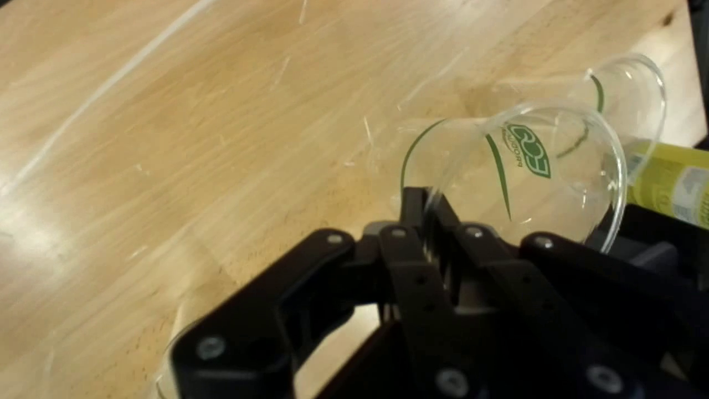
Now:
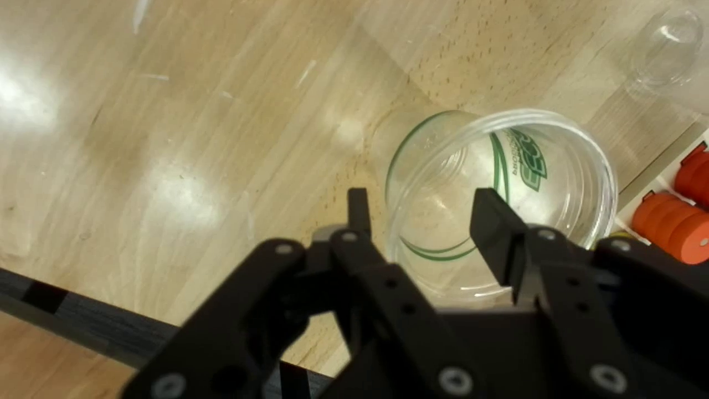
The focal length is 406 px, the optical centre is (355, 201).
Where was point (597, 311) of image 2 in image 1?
on the gripper
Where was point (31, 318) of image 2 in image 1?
out of view
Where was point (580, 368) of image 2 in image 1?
on the gripper
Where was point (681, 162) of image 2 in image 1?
hidden
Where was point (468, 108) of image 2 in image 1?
hidden
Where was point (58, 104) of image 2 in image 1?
out of view
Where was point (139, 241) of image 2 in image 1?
out of view
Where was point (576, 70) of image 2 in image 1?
hidden
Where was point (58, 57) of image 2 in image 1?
out of view
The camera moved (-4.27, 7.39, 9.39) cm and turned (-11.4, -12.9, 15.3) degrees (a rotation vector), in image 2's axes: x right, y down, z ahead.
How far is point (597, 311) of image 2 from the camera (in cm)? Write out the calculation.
Same point in image 1: it moves with the camera, so can't triangulate
Depth by eye ≈ 8.5 cm
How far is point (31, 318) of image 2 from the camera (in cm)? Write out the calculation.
Same point in image 1: out of view, so can't triangulate
Depth by eye ≈ 44.2 cm
